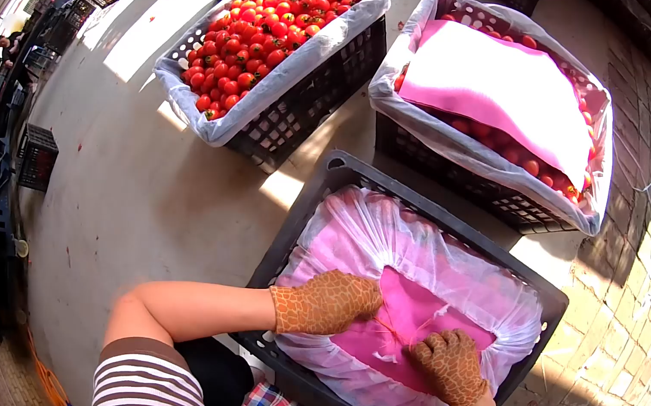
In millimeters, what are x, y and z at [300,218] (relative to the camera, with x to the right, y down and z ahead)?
(-36, 22, 376)

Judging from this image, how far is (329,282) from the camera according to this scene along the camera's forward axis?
29.2cm

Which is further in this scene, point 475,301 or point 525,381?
point 525,381

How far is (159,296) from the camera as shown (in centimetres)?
22.7

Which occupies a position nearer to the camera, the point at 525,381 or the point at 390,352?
the point at 390,352

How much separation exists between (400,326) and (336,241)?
15.1cm

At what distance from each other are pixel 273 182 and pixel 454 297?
20.35 inches

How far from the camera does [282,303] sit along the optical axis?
0.262 metres

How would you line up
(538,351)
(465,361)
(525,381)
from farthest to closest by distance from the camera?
(525,381) > (538,351) > (465,361)

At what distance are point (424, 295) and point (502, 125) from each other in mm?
269

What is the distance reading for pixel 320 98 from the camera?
23.98 inches

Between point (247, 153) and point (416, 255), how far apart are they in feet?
1.288

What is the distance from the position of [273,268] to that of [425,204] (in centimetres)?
24.2

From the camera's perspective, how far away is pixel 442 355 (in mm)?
247

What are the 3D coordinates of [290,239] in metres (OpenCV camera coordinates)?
(-0.051, 0.053, 0.384)

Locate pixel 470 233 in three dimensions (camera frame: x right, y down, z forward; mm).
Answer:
(201, 42, 325)

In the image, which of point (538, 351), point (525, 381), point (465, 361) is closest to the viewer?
point (465, 361)

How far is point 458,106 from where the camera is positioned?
333mm

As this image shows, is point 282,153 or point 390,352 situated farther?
point 282,153

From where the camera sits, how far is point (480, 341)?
283 mm

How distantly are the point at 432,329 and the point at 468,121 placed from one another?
30.6cm

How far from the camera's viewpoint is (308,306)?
26.8cm

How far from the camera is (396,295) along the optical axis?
12.95 inches
